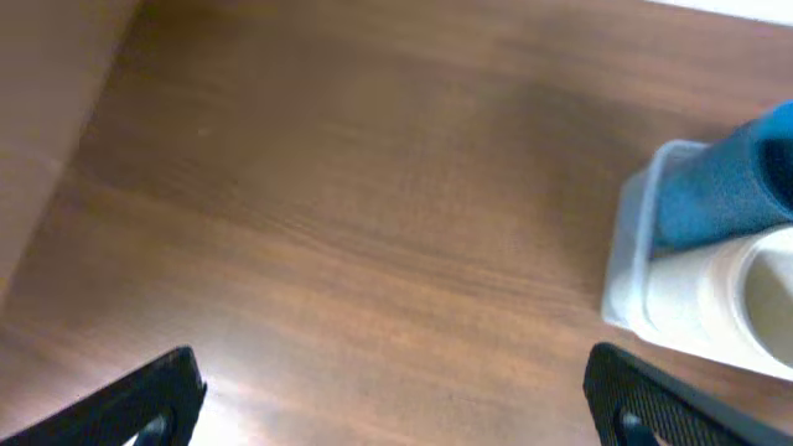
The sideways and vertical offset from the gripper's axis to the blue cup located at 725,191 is 0.233 metres to the right and 0.031 metres down.
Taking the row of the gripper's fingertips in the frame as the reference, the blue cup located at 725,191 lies above it.
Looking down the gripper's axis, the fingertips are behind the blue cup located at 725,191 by 0.194 metres.
